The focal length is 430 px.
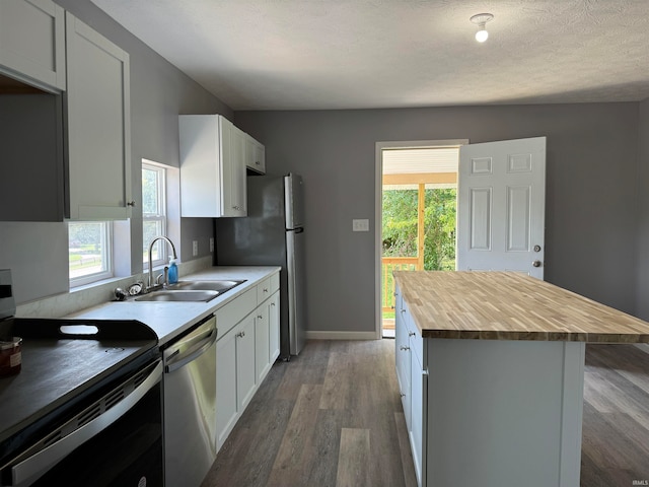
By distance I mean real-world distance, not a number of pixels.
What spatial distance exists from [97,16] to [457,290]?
96.3 inches

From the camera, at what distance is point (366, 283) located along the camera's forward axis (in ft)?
14.6

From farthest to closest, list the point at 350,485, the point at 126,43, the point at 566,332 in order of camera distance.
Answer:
1. the point at 126,43
2. the point at 350,485
3. the point at 566,332

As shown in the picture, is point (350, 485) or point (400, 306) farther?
point (400, 306)

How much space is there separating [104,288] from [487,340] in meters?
1.89

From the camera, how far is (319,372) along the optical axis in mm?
3498

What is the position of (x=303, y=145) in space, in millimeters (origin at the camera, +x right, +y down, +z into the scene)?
(-216, -1017, 4426)

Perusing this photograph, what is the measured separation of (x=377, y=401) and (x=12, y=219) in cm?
237

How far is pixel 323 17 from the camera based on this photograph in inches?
92.6

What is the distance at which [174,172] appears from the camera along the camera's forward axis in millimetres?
3195

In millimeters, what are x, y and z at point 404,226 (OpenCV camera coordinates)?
(1438, -302, 7691)

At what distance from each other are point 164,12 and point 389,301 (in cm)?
453

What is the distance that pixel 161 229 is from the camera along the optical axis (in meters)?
3.12

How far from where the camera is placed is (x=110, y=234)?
2.51 metres

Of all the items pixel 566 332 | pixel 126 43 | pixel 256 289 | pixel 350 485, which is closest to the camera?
pixel 566 332

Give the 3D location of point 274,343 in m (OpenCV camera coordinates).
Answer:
(-0.41, 0.82, 3.48)

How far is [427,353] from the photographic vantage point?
1651mm

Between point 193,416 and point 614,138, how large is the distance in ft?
14.7

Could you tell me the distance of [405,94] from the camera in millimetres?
3859

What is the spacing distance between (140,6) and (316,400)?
2.61 m

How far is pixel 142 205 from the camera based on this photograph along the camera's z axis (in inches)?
109

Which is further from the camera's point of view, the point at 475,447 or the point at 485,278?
the point at 485,278

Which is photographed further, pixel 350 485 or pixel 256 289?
pixel 256 289
